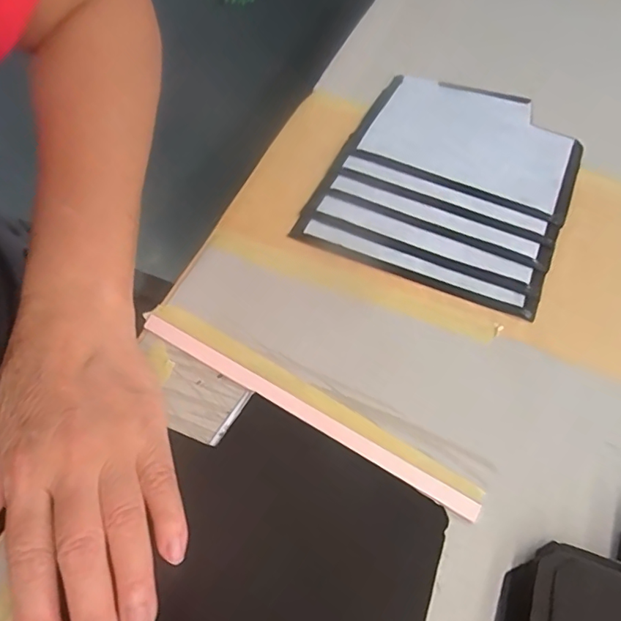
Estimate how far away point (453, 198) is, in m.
0.382
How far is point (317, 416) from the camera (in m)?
0.283
